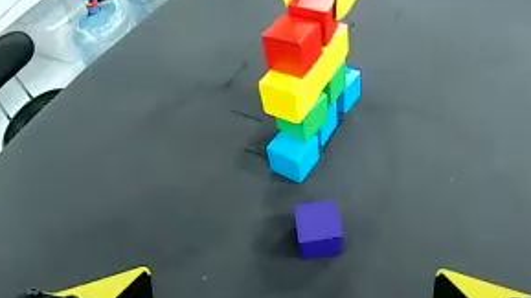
The camera sees the red cube at pixel (293, 43) at a depth of 24.7 cm.
The camera sees the green cube at pixel (304, 129) at a depth of 28.9 cm.
The camera sees the purple cube at pixel (316, 217) at a depth of 26.0 cm.
The real width of the red cube at pixel (293, 43) is roughly 3.9 cm.
